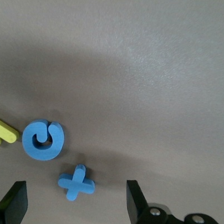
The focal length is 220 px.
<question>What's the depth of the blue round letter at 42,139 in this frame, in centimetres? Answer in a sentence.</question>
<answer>From the viewpoint of this photo, the blue round letter at 42,139 is 16.0 centimetres away.</answer>
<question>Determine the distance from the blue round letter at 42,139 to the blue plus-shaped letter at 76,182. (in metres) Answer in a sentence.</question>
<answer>The real-world distance between the blue round letter at 42,139 and the blue plus-shaped letter at 76,182 is approximately 0.044 metres.</answer>
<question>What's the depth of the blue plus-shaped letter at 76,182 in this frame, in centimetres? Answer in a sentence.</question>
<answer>From the lens, the blue plus-shaped letter at 76,182 is about 16.9 centimetres away.</answer>
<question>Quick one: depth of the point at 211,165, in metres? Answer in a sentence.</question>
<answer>The point at 211,165 has a depth from the camera of 0.183 metres.</answer>
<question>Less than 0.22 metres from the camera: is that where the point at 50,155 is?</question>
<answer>Yes.</answer>
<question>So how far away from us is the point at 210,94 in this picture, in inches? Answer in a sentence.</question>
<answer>The distance from the camera to the point at 210,94 is 6.7 inches.</answer>
